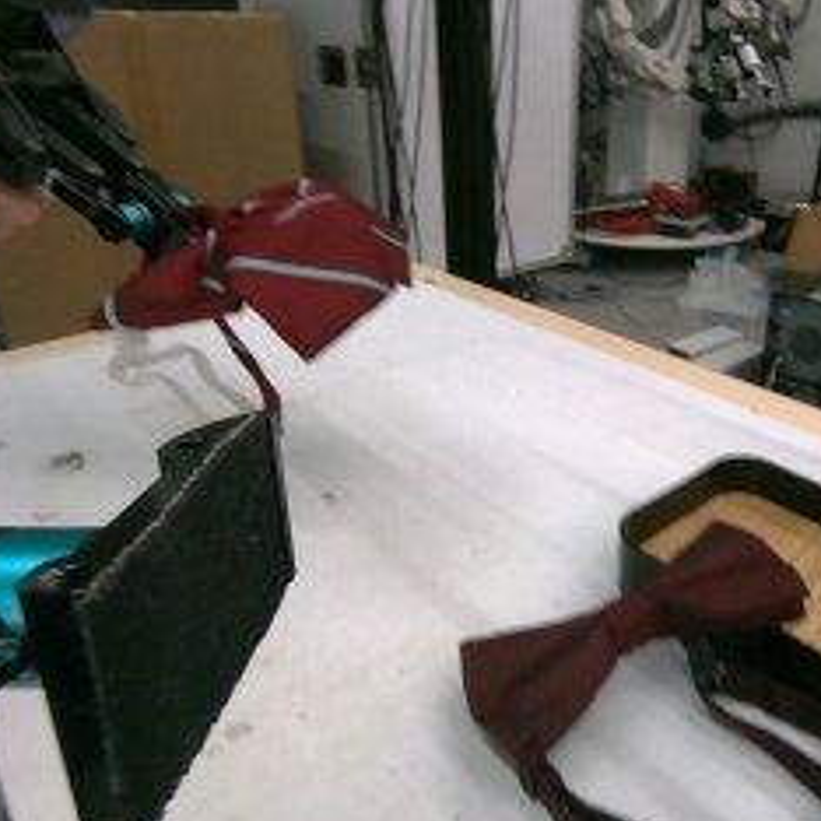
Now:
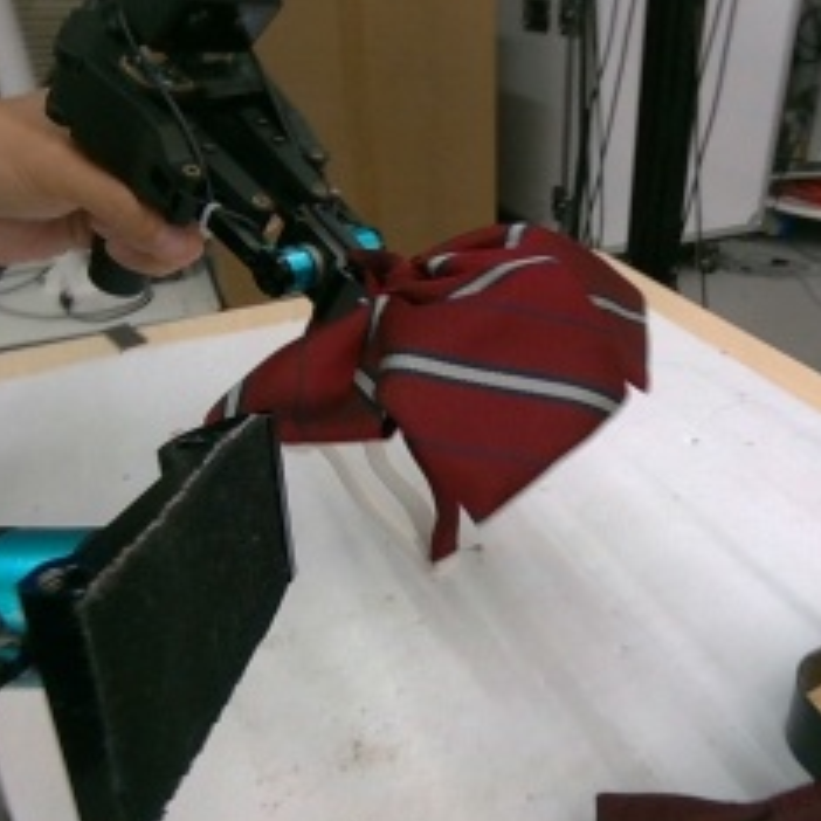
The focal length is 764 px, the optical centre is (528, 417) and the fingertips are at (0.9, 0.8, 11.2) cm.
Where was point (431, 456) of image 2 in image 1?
[272, 317]
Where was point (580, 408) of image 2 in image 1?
[367, 290]
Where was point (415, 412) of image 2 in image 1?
[256, 292]
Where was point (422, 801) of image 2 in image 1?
[301, 691]
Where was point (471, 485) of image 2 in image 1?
[301, 334]
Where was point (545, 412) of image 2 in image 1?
[344, 292]
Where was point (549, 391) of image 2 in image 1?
[344, 278]
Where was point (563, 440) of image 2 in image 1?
[358, 308]
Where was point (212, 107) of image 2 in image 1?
[35, 95]
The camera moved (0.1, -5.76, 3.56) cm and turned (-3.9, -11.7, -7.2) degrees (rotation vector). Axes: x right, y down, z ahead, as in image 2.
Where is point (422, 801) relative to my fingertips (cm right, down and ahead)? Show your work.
Match in image 1: (301, 691)
Lens distortion: small
With the camera's turn undone = (301, 691) rotated by (3.9, 11.7, 7.2) degrees = (439, 605)
Shift in y = 605 - 801 = -196 px
Pixels from centre = 605 - 417 = 188 px
Depth = (focal length · move down - pixels from centre · move ahead) / shift = (764 · (-5.76) - 188 · 3.56) / (-196) = (-4400.64 - 669.28) / (-196) = -5069.92 / (-196) = 25.9 cm
Right of the camera = (x - centre x) · depth / focal length = (422 - 528) · 25.9 / 764 = -3.6 cm
Down from the camera = (y - centre y) · depth / focal length = (801 - 417) · 25.9 / 764 = 13.0 cm
Offset = (right, down, depth) - fingertips = (-3.6, 13.0, 25.9) - (0.9, 0.8, 11.2) = (-4.5, 12.2, 14.7) cm
Between the fingers? no
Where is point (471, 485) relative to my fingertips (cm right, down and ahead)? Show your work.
Match in image 1: (301, 334)
Lens distortion: small
With the camera's turn undone = (301, 334) rotated by (3.9, 11.7, 7.2) degrees = (476, 267)
Shift in y = 267 - 485 = -218 px
Pixels from centre = 267 - 417 = -150 px
Depth = (focal length · move down - pixels from centre · move ahead) / shift = (764 · (-5.76) - (-150) · 3.56) / (-218) = (-4400.64 - (-534)) / (-218) = -3866.64 / (-218) = 17.7 cm
Right of the camera = (x - centre x) · depth / focal length = (471 - 528) · 17.7 / 764 = -1.3 cm
Down from the camera = (y - centre y) · depth / focal length = (485 - 417) · 17.7 / 764 = 1.6 cm
Offset = (right, down, depth) - fingertips = (-1.3, 1.6, 17.7) - (0.9, 0.8, 11.2) = (-2.2, 0.8, 6.5) cm
Between the fingers? no
